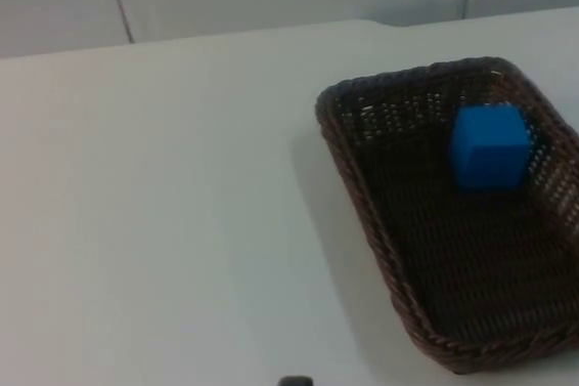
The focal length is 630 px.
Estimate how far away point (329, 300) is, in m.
0.483
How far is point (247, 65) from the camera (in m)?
0.692
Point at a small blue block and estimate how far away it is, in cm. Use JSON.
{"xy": [489, 144], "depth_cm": 50.0}
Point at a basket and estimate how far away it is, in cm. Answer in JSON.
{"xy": [535, 270], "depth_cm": 48.6}
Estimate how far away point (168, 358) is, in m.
0.451
